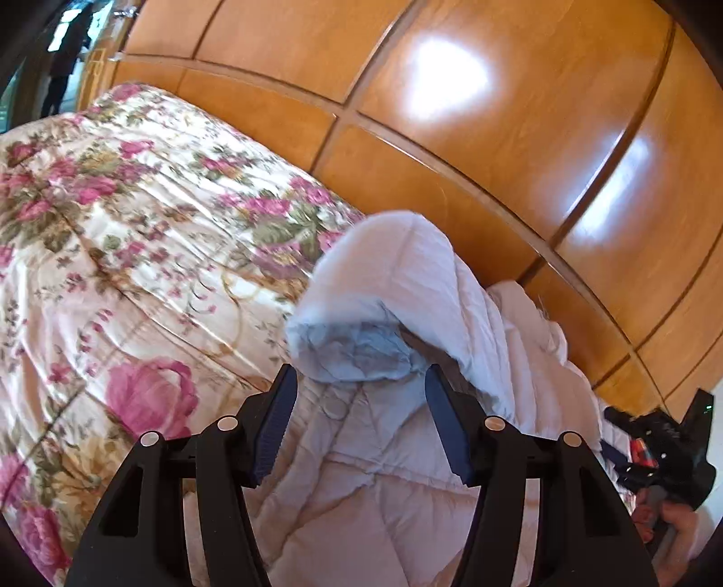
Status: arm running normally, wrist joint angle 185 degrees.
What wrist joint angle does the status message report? The wrist joint angle is 185 degrees.
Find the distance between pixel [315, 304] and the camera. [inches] 4.5 inches
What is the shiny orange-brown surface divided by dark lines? Wood paneling
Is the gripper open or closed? The gripper is open.
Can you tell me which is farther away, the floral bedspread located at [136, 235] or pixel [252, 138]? pixel [252, 138]
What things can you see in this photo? Floral bedspread, wood panels, gripper, person, handheld device, hand
